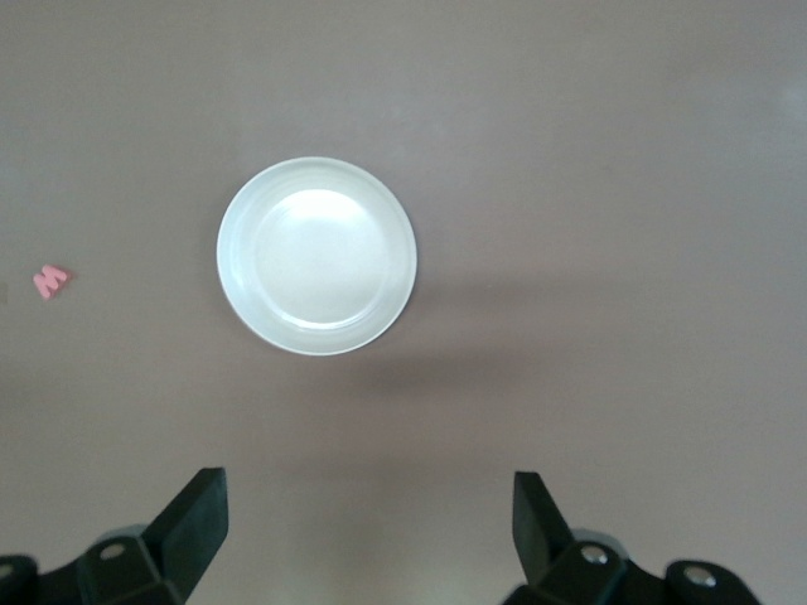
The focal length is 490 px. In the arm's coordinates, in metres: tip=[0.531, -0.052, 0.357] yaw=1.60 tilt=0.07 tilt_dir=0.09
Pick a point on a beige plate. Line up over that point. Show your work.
Beige plate: at (317, 255)
Where the gripper would land: (391, 301)
Offset right in the image ≈ -0.077 m
Offset up in the image ≈ 0.047 m
Image right, in the arm's axes = (cos(yaw), sin(yaw)) = (cos(1.60), sin(1.60)) = (-0.029, 1.000)
Image up, in the arm's axes = (-sin(yaw), cos(yaw)) = (-1.000, -0.029)
Move = offset right × image right + offset up × image up = -0.077 × (-0.029, 1.000) + 0.047 × (-1.000, -0.029) = (-0.045, -0.078) m
New position = tip + move = (0.531, -0.052) + (-0.045, -0.078) = (0.486, -0.130) m
Distance to move = √((-0.045)² + (-0.078)²) = 0.090 m
Lined up before moving (within 0.02 m)? 0.090 ≥ 0.02, so no
